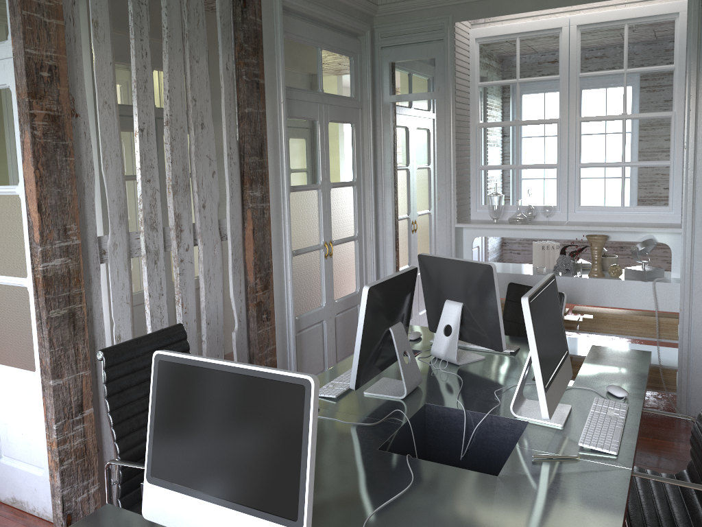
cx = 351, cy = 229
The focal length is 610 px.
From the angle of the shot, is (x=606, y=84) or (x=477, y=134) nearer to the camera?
(x=606, y=84)

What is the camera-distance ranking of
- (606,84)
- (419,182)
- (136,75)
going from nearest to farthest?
(136,75)
(606,84)
(419,182)

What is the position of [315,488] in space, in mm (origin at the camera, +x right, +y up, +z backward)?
(-103, -755, -1774)

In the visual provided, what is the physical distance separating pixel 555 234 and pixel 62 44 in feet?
11.1

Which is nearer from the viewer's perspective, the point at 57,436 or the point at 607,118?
the point at 57,436

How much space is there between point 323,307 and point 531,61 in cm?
236

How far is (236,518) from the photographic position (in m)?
1.38

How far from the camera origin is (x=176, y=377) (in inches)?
58.9

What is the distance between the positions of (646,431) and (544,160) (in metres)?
1.95

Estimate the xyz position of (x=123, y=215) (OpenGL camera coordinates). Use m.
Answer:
(-1.01, 0.06, -2.68)

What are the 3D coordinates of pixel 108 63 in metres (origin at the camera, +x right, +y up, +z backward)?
(-1.03, 0.71, -2.59)

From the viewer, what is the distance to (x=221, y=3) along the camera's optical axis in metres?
3.21

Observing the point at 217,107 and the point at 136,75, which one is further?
the point at 217,107

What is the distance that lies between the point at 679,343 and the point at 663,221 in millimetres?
825

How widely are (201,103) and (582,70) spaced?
9.01 feet

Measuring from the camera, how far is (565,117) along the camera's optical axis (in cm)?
438

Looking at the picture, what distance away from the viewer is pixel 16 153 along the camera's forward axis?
2766mm

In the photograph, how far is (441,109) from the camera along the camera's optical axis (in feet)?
14.7

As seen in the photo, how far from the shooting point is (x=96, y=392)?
2575 mm

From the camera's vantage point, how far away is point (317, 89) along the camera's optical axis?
4090mm

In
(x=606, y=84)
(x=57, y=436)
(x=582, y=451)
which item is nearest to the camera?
(x=582, y=451)

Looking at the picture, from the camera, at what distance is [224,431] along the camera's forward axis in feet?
4.64

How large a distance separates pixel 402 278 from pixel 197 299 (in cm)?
321
